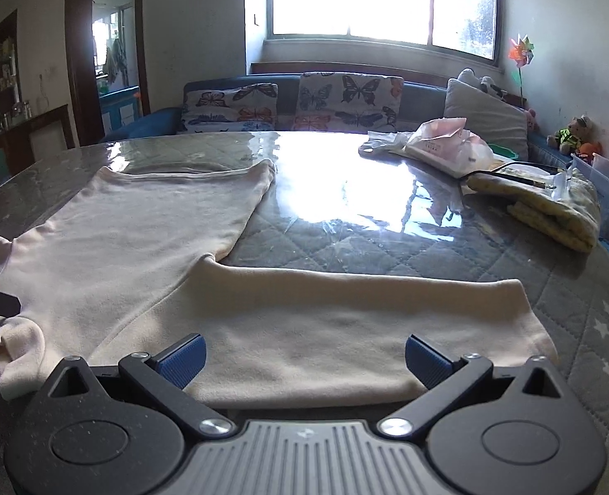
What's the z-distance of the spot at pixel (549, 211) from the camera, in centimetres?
26.2 cm
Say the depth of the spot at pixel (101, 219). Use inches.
11.9 in
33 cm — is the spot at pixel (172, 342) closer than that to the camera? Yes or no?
Yes
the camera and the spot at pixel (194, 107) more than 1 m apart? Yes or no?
Yes
